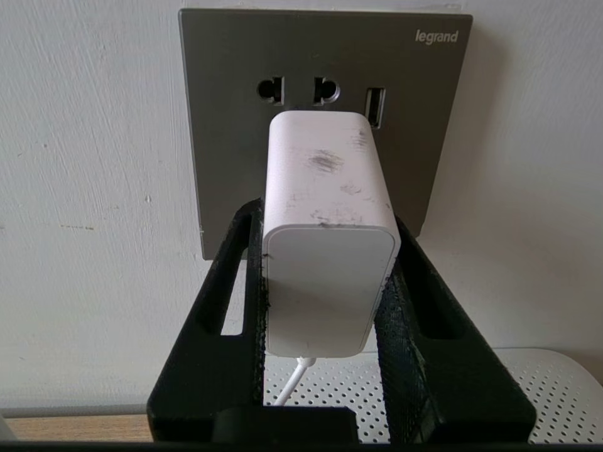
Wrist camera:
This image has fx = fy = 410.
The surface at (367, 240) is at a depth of 92 millimetres.
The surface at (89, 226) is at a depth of 160 millimetres.
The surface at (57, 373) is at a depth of 203 millimetres.
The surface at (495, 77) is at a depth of 142 millimetres.
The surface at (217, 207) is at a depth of 151 millimetres.
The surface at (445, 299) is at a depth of 89 millimetres.
